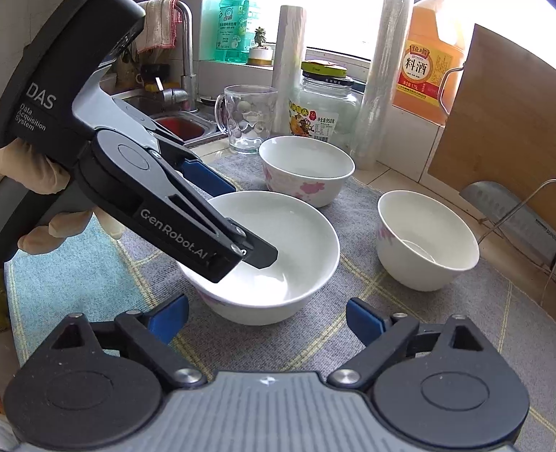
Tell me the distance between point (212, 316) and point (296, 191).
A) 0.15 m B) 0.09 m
A)
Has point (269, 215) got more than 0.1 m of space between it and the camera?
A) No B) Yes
B)
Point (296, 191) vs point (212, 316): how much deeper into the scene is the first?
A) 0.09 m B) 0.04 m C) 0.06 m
A)
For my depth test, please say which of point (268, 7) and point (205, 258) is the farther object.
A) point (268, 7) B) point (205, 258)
A)
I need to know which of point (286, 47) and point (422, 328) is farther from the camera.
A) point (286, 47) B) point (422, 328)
A)
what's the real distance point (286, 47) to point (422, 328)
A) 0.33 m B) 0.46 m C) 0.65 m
B)
